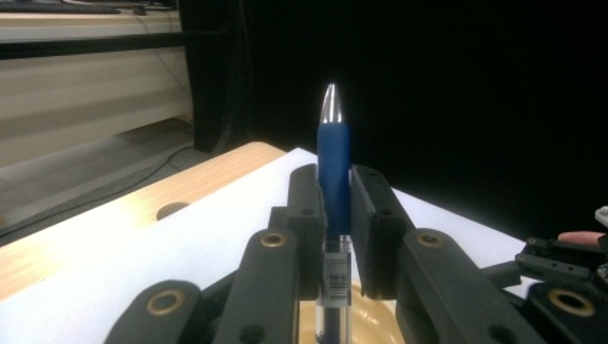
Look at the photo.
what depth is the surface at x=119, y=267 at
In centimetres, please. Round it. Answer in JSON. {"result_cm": 31}
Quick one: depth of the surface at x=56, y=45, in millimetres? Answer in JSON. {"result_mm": 839}
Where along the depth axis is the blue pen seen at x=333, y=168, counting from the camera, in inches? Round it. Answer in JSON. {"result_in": 4}
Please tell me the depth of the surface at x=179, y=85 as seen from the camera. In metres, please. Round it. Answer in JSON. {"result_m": 1.63}
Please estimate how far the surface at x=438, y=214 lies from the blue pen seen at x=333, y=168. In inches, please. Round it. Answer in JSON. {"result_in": 16}
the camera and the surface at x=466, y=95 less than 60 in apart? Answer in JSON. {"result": true}
